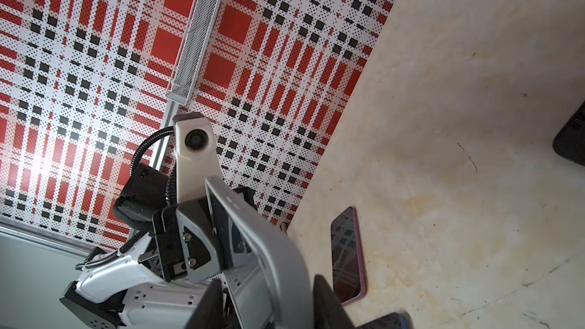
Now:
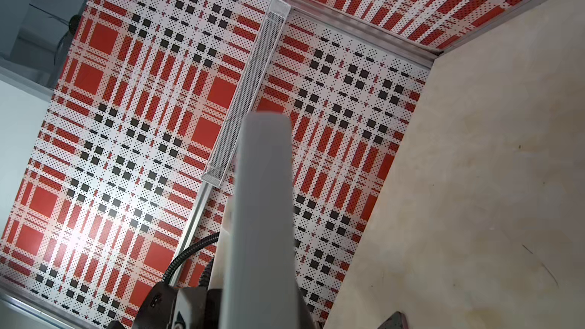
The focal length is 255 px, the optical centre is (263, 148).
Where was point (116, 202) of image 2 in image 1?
[76, 124]
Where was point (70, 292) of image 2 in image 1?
[45, 213]
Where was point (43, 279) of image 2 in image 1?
[12, 203]
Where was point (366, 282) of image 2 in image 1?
[326, 187]
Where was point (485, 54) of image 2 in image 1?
out of view
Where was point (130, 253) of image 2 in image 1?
[100, 174]
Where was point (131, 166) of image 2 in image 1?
[86, 85]
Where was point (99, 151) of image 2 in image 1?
[45, 68]
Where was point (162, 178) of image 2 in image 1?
[123, 98]
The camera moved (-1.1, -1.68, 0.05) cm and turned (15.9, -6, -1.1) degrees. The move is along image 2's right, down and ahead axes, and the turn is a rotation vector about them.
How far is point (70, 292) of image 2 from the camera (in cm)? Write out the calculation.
Same point in image 1: (45, 213)
Lens distortion: small, but non-square pixels can throw off triangulation
Depth ~ 74.2 cm
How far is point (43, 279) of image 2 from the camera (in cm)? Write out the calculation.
Same point in image 1: (12, 203)
Lens distortion: small, but non-square pixels can throw off triangulation
Depth ~ 74.6 cm
